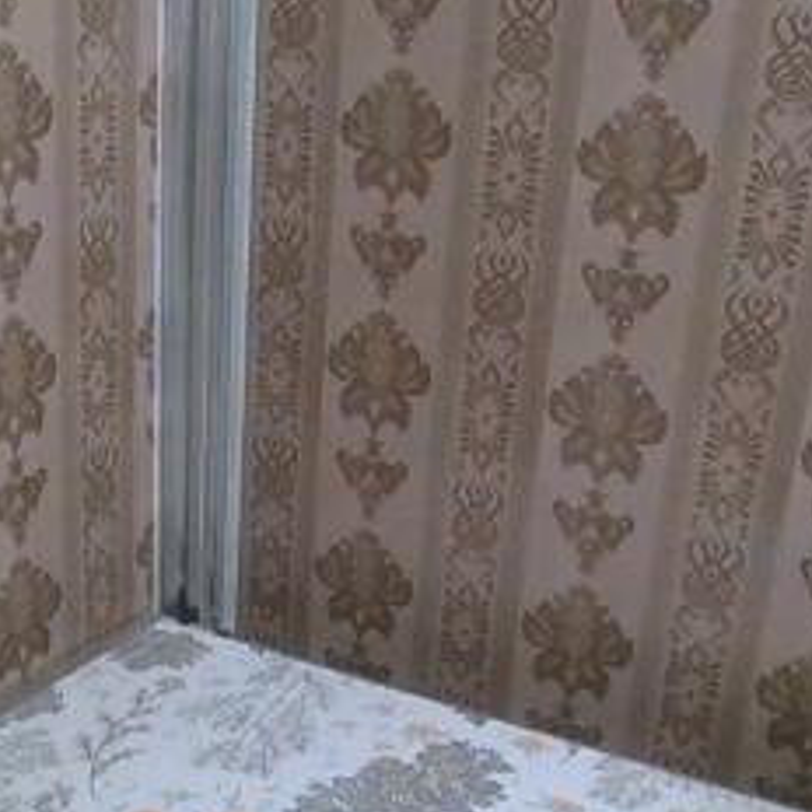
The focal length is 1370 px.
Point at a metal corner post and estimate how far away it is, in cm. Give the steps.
Location: (201, 488)
Edge pixels: (161, 168), (252, 169)
Apparent span = √((252 - 161)² + (169 - 168)²) = 91 px
Physical span ≈ 5.3 cm
Distance = focal length · physical span / apparent span = 1370 · 5.3 / 91 = 79.8 cm
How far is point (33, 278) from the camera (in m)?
0.71
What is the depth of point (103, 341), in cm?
78.4
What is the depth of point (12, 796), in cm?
64.9
